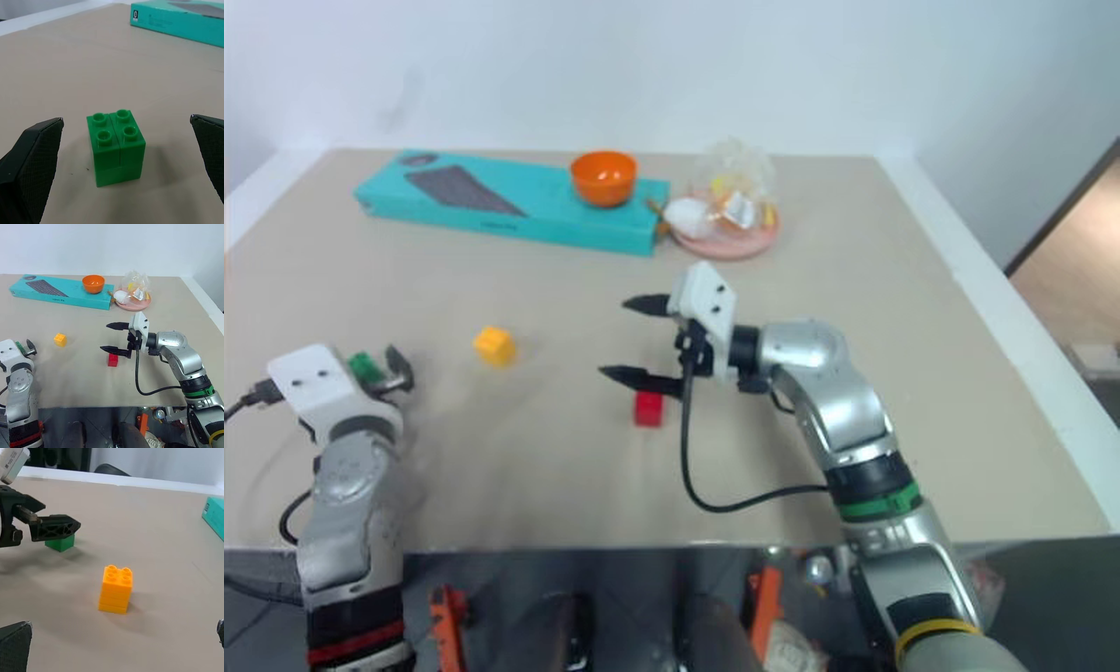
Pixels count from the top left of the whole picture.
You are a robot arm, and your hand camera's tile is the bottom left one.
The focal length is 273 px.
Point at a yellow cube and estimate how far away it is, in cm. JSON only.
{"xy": [115, 589], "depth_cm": 27.7}
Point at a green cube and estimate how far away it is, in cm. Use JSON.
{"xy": [59, 542], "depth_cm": 36.7}
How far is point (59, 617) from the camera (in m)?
0.28
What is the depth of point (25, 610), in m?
0.27
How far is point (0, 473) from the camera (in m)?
0.26
